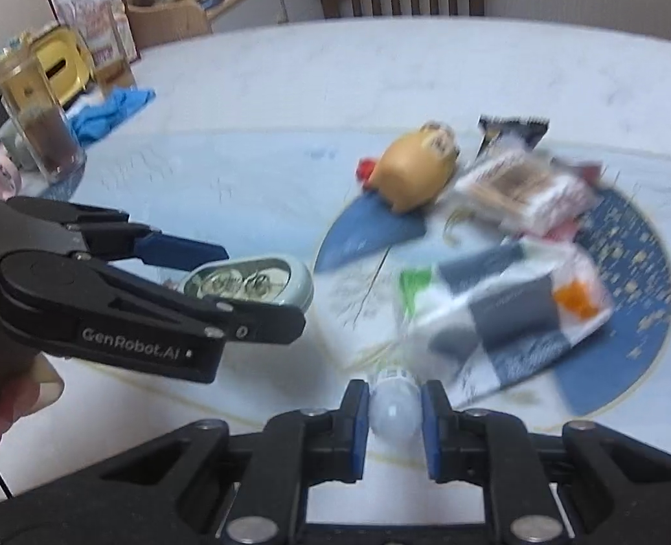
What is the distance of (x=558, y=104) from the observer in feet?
1.381

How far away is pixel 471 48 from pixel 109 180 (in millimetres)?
461

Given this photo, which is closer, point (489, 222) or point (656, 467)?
point (656, 467)

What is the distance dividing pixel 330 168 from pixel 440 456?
35.1 cm

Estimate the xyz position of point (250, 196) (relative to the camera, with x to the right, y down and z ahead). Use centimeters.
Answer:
(-7.6, -6.7, 41.9)

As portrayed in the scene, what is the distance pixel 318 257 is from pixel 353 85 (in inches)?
10.50

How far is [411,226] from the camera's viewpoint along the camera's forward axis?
1.148 feet

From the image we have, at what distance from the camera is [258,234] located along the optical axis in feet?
1.253

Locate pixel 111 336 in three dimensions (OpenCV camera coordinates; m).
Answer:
(-0.072, 0.020, 0.142)

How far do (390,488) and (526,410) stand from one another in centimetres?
8.4

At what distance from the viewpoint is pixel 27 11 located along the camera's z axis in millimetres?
841

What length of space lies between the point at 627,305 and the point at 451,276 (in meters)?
0.123

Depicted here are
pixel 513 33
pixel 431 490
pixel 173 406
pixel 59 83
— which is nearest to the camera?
pixel 431 490

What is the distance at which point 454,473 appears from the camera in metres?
0.095

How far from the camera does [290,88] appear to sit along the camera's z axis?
552 mm

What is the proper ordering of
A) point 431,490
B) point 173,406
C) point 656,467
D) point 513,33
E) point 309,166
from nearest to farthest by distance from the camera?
1. point 656,467
2. point 431,490
3. point 173,406
4. point 309,166
5. point 513,33

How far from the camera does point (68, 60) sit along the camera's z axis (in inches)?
27.48

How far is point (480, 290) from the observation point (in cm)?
23.9

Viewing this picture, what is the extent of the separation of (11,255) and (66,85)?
2.456ft

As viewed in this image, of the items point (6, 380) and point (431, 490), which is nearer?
point (6, 380)

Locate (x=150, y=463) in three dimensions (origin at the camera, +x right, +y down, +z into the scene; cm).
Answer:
(-3.5, 3.5, 7.9)

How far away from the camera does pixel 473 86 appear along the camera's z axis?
1.542ft

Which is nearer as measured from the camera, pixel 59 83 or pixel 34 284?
pixel 34 284
